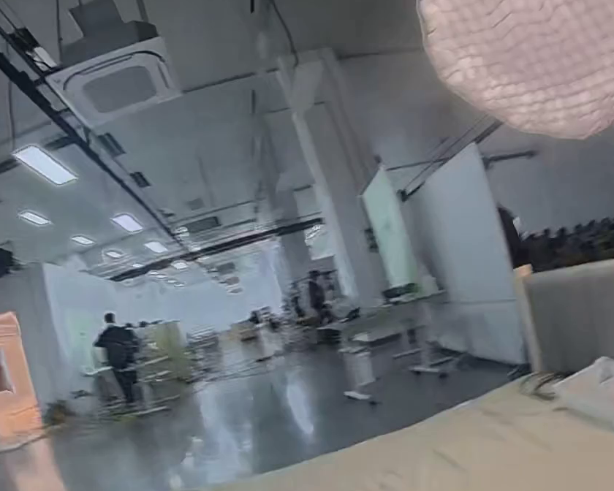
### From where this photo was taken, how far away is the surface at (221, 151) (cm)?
816.2

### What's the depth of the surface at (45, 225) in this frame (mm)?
6992

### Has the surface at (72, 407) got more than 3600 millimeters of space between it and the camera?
Yes

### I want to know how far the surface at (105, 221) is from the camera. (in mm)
7396

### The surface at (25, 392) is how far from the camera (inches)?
229.5

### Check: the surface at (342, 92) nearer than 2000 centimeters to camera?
Yes

